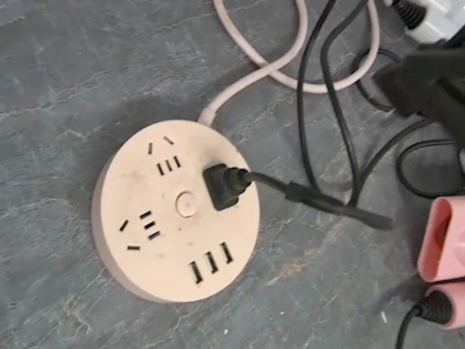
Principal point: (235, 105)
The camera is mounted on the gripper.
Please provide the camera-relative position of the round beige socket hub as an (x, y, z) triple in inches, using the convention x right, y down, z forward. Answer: [-1.4, 3.0, 10.8]
